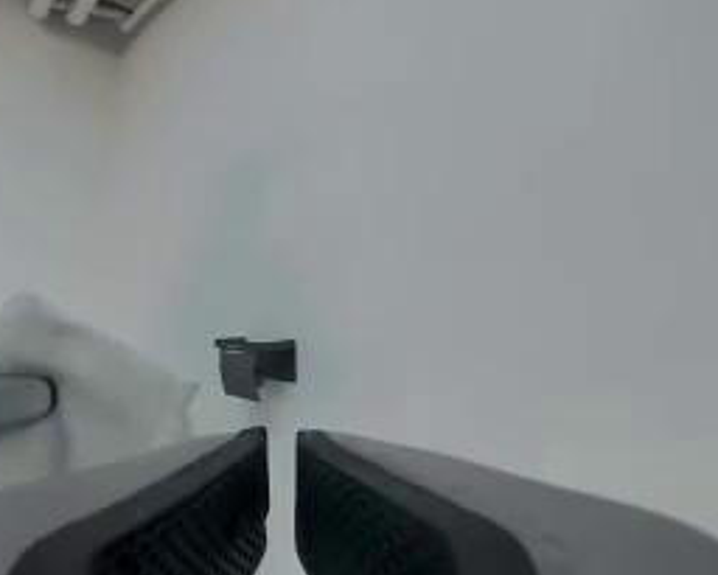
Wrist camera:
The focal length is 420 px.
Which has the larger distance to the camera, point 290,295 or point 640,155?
point 290,295

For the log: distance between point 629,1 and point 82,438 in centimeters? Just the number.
95.1

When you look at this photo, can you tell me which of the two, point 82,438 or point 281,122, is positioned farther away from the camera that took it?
point 281,122

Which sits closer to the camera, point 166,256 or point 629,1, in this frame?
point 629,1

